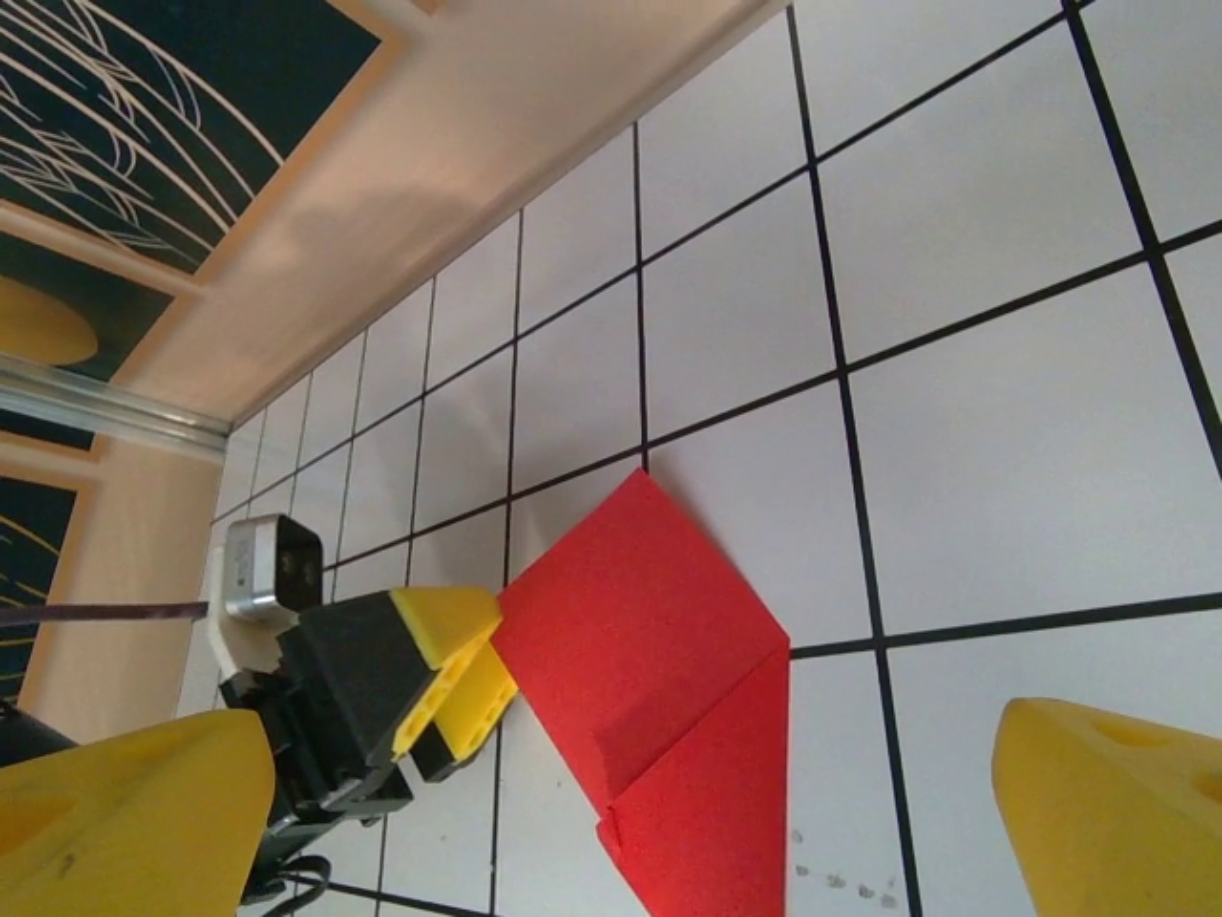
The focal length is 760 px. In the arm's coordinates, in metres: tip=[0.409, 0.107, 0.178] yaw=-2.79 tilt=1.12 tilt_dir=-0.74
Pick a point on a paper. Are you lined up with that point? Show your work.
Paper: at (650, 650)
Where the gripper would land if it went straight down: (1059, 787)
Error right in the picture ≈ -0.128 m
Error up in the picture ≈ 0.057 m
Picture right, in the arm's axes = (cos(yaw), sin(yaw)) = (cos(-2.79), sin(-2.79)) = (-0.939, -0.344)
Picture up, in the arm's axes = (-sin(yaw), cos(yaw)) = (0.344, -0.939)
Move = error right × picture right + error up × picture up = -0.128 × (-0.939, -0.344) + 0.057 × (0.344, -0.939) = (0.140, -0.009) m
New position = tip + move = (0.409, 0.107) + (0.140, -0.009) = (0.549, 0.098) m
Length of the move = √(0.140² + (-0.009)²) = 0.140 m
Lined up (within 0.02 m)? 0.140 ≥ 0.02, so no
